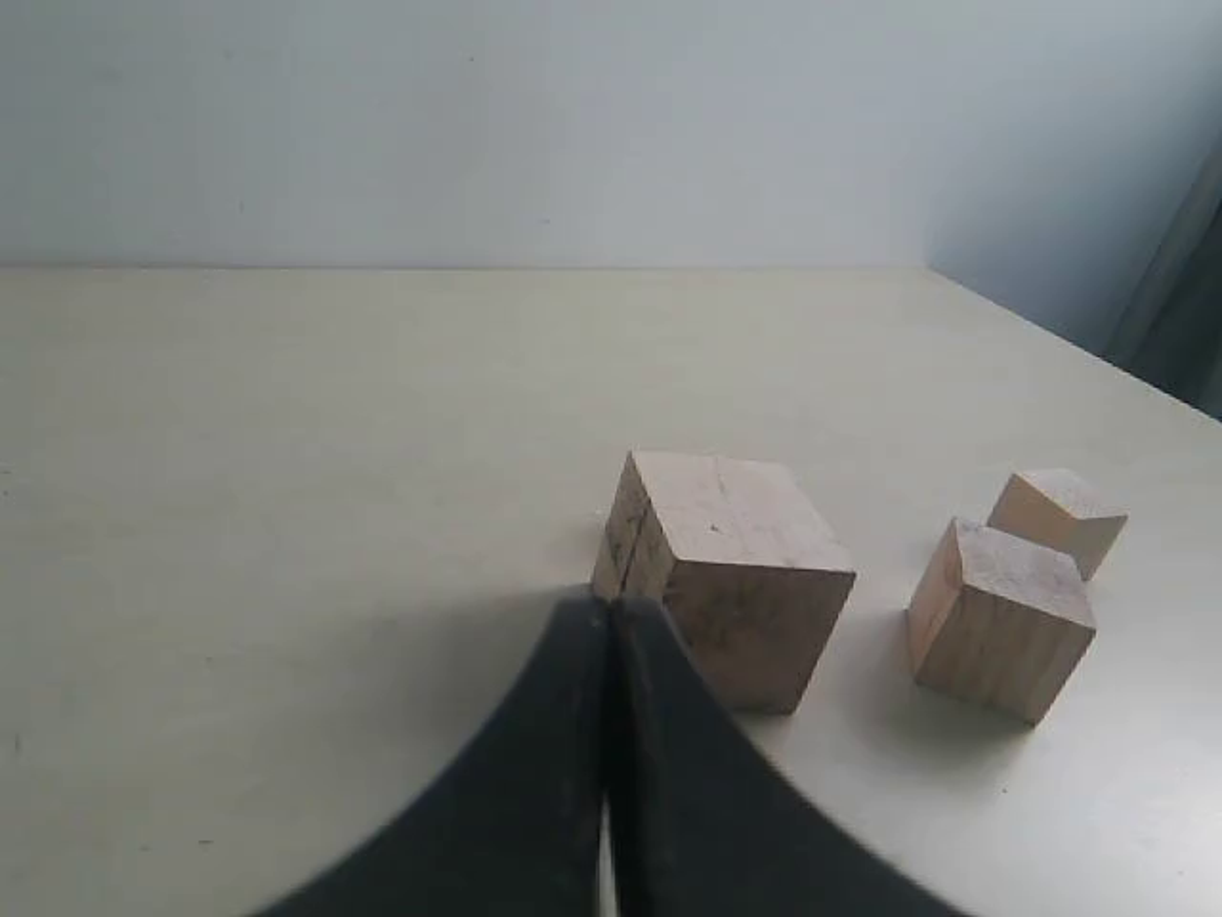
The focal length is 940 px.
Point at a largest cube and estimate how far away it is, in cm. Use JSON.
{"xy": [715, 535], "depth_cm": 37.7}
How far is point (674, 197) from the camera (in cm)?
85.6
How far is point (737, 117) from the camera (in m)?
0.843
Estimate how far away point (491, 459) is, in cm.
53.7
